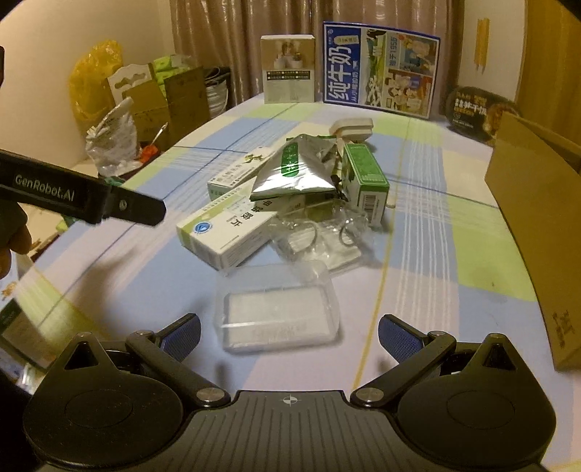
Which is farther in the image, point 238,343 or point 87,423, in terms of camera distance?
point 238,343

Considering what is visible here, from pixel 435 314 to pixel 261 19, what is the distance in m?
1.72

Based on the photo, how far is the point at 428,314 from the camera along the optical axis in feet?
0.66

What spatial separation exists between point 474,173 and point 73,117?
1814 mm

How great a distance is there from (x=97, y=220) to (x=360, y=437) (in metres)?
0.14

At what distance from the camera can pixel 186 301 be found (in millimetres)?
217

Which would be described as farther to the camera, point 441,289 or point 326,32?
point 326,32

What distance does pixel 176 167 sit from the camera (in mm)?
407

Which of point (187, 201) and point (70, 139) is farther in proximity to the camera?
point (70, 139)

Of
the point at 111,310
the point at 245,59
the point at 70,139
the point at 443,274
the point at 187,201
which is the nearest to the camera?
the point at 111,310

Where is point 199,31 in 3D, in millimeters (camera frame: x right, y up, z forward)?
(-609, 1479, 1316)

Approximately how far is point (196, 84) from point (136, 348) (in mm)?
1462

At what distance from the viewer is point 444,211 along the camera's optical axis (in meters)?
0.30

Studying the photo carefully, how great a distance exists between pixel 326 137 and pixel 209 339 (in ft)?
1.09

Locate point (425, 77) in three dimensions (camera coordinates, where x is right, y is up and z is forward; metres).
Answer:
(0.317, 0.405, 0.484)

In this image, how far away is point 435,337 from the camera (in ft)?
0.28

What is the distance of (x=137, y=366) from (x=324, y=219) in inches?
8.48

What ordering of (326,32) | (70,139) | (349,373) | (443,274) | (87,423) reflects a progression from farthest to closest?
(70,139), (326,32), (443,274), (349,373), (87,423)

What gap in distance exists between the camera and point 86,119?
3.485ft

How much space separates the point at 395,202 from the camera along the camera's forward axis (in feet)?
1.04

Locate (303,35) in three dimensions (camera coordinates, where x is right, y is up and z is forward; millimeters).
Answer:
(34, 555, 540)

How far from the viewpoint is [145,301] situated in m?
0.22

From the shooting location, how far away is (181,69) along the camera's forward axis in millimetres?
1121
